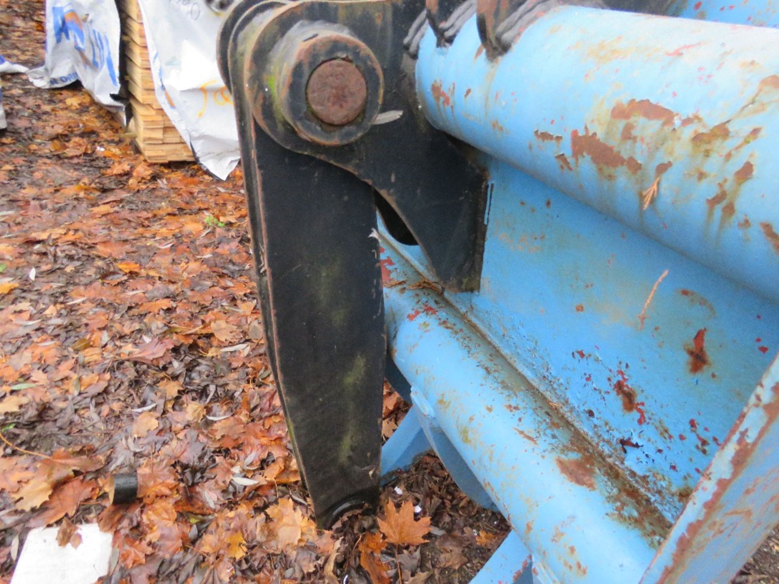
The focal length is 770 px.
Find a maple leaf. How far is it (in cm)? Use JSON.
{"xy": [52, 477], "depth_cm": 106.8}
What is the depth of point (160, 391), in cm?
127.9
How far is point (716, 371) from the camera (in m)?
0.47
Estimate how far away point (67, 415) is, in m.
1.21
